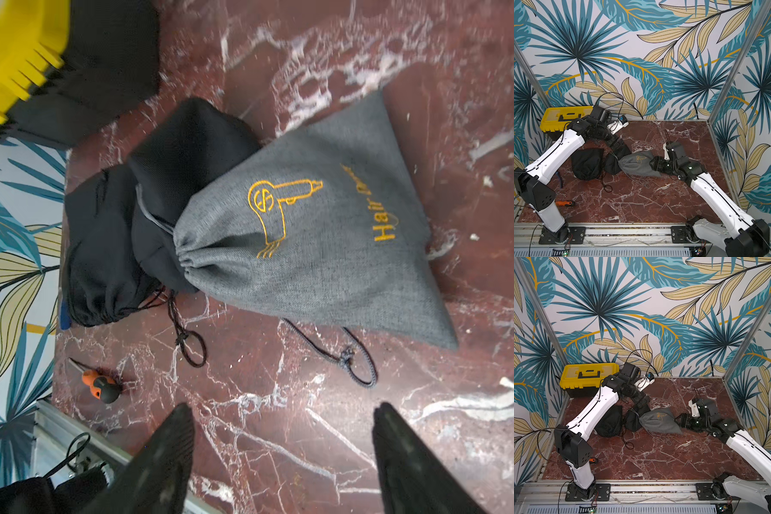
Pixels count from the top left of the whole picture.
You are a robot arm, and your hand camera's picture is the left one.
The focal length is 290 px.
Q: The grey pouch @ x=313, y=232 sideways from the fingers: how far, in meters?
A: Right by 0.022 meters.
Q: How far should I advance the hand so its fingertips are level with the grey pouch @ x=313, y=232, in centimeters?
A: 13.1 centimeters.
